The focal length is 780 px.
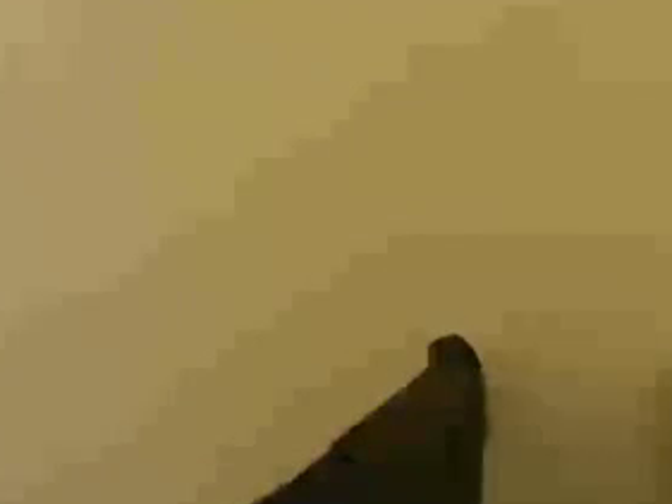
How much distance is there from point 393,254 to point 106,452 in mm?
48

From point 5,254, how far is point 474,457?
0.250 ft

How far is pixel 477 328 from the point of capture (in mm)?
110

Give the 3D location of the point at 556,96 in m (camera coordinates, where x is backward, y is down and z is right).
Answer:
(-0.115, -0.024, 0.034)

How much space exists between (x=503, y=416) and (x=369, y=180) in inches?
1.58

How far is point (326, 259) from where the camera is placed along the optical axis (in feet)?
0.38

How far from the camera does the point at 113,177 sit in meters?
0.12

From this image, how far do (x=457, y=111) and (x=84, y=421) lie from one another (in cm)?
6.9

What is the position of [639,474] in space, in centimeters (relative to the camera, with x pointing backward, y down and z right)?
(-10.1, 3.1, 4.2)

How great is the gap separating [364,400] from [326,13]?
0.198 feet

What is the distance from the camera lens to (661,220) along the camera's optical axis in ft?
0.35

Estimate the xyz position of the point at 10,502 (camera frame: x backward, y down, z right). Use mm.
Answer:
(-117, 34, -43)

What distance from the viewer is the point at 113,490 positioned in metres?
0.12

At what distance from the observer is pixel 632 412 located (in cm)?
10.3

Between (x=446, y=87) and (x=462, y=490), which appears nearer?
(x=462, y=490)

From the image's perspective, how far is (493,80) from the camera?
11.7 centimetres

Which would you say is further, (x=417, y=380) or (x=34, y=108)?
(x=34, y=108)

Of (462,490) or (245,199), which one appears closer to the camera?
(462,490)

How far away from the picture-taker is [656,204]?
0.357 feet

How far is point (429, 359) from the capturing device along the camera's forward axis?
107mm
